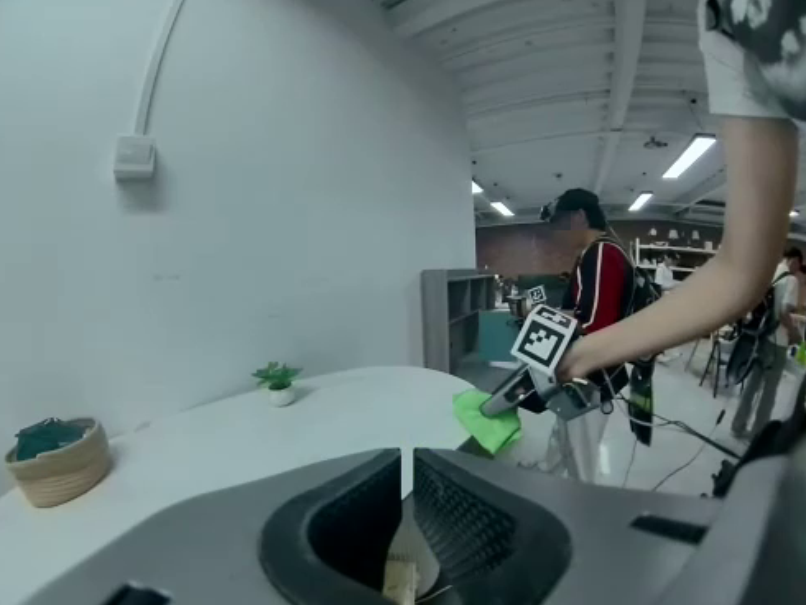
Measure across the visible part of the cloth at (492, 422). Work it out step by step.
Real span ≈ 11.9 cm
Edge pixels: (462, 392), (511, 441)
Span in the image = √((511 - 462)² + (441 - 392)²) = 69 px
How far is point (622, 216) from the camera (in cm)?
384.0
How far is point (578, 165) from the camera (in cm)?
282.4
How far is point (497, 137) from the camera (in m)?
2.313
